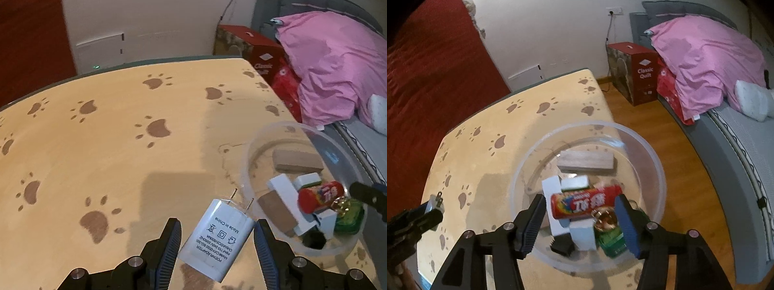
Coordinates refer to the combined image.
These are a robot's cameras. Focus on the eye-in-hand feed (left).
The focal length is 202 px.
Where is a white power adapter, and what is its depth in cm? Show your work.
Pixel: (218, 240)
Edge pixels: (200, 219), (243, 245)
Span in the image = √((243 − 200)² + (245 − 219)²) = 50 px
Actual span ≈ 2.8 cm
Distance from the camera = focal length × actual span ÷ span in the image = 202 × 2.8 ÷ 50 = 11.3 cm
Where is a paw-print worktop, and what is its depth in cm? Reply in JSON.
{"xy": [85, 152], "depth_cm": 27.3}
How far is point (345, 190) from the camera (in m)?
0.302
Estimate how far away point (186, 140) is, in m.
0.312
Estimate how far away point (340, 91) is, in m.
0.911
